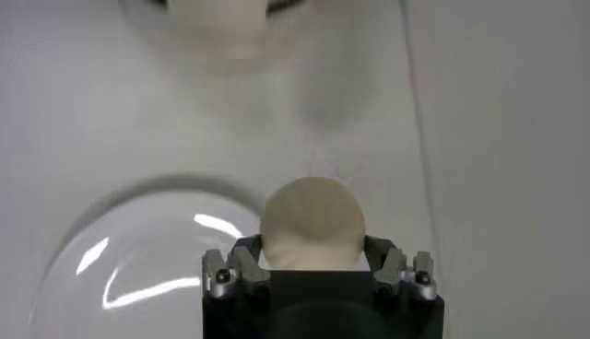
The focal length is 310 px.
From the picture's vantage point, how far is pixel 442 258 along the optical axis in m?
0.463

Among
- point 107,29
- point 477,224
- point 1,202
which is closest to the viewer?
point 1,202

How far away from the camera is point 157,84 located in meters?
0.406

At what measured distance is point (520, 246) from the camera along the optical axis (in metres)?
0.452

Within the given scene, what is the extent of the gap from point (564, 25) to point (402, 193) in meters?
0.346

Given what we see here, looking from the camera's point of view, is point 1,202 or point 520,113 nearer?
point 1,202

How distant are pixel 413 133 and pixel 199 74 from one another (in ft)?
1.080

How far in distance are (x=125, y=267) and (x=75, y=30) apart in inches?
12.20

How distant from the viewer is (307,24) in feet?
1.508

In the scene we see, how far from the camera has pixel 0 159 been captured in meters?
0.360

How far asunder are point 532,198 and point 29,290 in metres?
0.682

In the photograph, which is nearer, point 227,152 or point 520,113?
point 227,152

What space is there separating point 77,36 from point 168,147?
184 millimetres

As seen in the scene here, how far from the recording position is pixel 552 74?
0.459 meters

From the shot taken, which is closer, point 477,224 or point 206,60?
point 206,60

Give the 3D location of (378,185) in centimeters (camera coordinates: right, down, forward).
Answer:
(11.9, 1.9, 45.5)

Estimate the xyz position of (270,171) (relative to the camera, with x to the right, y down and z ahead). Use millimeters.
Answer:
(-39, -2, 425)

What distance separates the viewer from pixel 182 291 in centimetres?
38.3

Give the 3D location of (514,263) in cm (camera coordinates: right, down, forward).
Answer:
(32.2, 13.4, 45.1)

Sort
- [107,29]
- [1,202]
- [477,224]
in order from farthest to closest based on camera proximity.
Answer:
[477,224] > [107,29] > [1,202]

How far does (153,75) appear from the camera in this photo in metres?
0.406

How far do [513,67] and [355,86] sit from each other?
0.813 ft

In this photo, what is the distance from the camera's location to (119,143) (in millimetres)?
389
